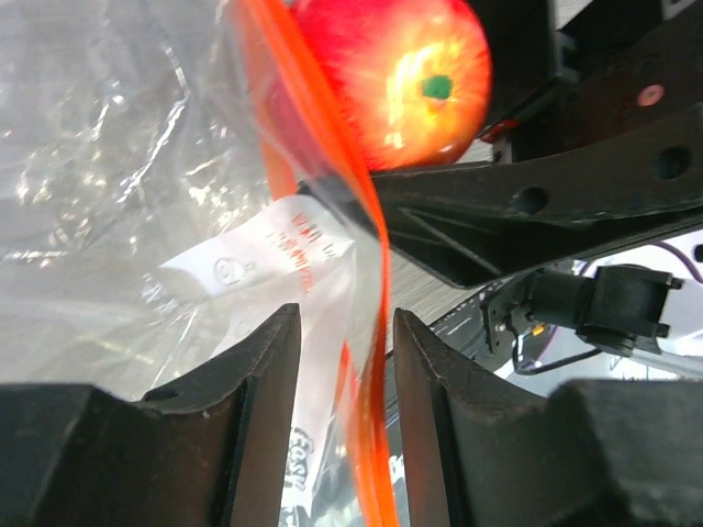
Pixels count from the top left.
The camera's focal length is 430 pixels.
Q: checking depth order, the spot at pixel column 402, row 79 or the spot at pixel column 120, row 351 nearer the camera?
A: the spot at pixel column 402, row 79
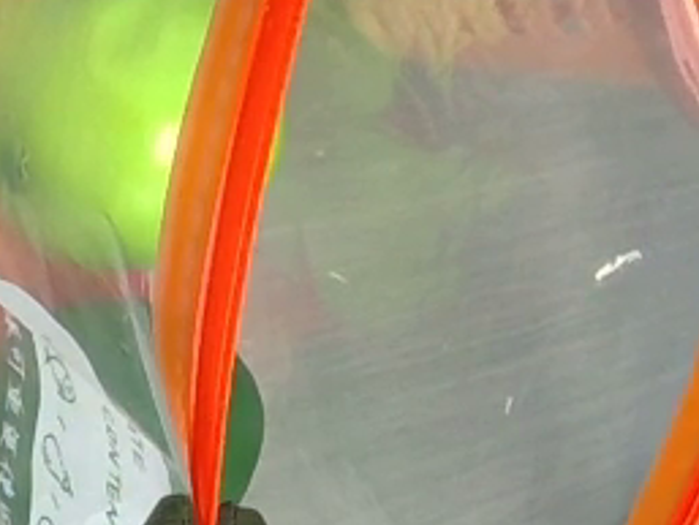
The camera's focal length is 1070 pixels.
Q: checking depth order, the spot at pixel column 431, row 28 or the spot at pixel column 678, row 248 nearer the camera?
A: the spot at pixel column 431, row 28
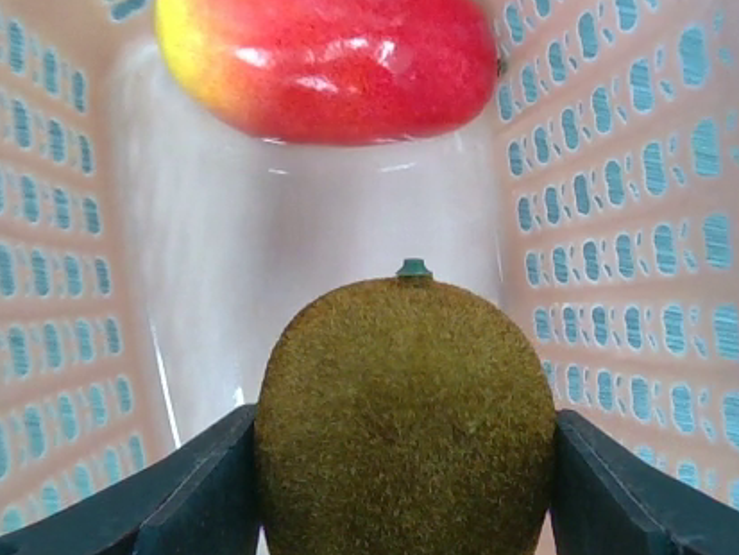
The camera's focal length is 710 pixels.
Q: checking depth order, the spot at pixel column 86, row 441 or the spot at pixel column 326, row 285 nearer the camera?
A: the spot at pixel column 86, row 441
